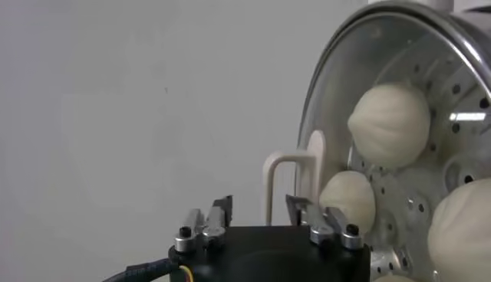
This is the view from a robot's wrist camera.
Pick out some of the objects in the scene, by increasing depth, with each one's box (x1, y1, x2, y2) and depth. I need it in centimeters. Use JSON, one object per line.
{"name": "white steamed bun", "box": [428, 179, 491, 282], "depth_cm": 13.0}
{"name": "metal steamer pot", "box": [298, 2, 491, 282], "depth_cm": 19.7}
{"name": "white steamed bun", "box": [348, 84, 430, 168], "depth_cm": 21.4}
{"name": "white steamed bun", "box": [319, 171, 376, 234], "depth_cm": 28.8}

